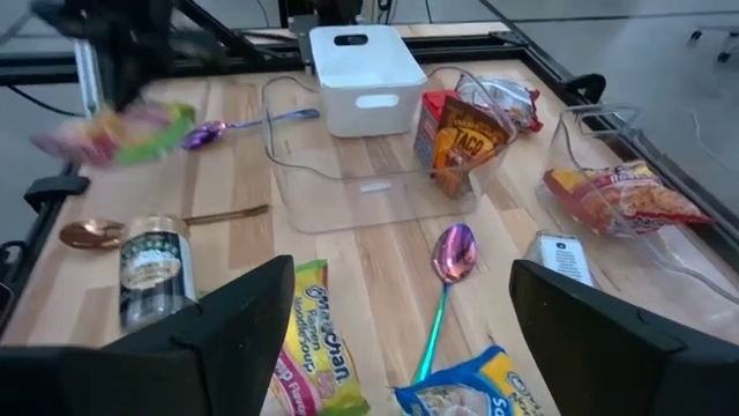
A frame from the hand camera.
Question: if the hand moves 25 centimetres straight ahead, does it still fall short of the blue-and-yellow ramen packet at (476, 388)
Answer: No.

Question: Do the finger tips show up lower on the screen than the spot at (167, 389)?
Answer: No.

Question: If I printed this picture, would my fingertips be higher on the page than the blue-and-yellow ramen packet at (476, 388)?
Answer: Yes.

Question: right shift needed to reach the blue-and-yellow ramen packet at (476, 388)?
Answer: Yes.

